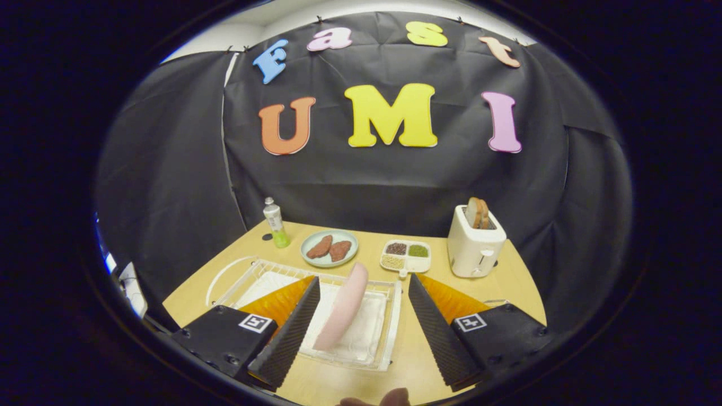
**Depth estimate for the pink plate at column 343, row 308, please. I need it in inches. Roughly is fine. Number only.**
9

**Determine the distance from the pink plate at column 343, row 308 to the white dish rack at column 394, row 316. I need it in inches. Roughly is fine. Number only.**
4

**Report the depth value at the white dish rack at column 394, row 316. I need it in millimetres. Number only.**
253

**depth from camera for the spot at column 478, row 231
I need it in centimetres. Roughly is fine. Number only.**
40

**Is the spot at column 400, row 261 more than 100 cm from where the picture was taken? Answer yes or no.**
No

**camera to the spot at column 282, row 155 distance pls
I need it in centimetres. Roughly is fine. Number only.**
75

